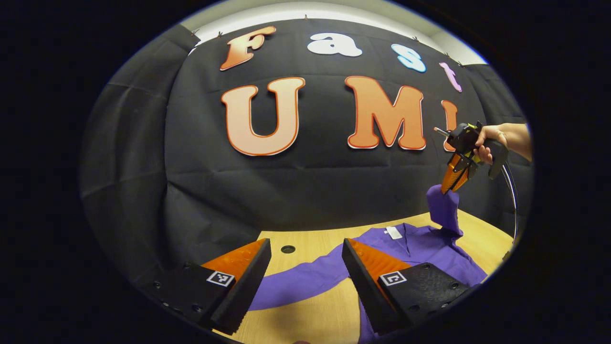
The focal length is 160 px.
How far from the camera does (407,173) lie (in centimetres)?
57.5

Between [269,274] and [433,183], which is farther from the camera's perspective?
[433,183]

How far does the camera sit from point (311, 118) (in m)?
0.519

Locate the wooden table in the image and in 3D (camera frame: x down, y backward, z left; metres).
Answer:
(315, 244), at (0.310, -0.552, -0.038)

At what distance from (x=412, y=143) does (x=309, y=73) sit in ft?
1.750

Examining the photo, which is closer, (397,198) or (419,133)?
(419,133)

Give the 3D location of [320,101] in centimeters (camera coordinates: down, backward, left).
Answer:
(-31.0, -50.1, -5.5)

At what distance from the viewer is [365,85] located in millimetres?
472

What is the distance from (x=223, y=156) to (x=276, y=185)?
10.24 inches

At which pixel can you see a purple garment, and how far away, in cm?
(419, 249), 38.0 cm

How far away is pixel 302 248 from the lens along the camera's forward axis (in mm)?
527

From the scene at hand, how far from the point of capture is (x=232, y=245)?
0.632 metres

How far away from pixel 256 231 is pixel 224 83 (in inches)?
31.80

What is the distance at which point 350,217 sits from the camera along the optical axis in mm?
652

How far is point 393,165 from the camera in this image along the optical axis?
1.872ft

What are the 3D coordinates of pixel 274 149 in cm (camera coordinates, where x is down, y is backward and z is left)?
(-11.2, -55.2, 11.7)

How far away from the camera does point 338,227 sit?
0.666m

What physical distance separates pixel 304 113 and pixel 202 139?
453 mm

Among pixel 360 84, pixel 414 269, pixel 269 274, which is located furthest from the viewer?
pixel 360 84
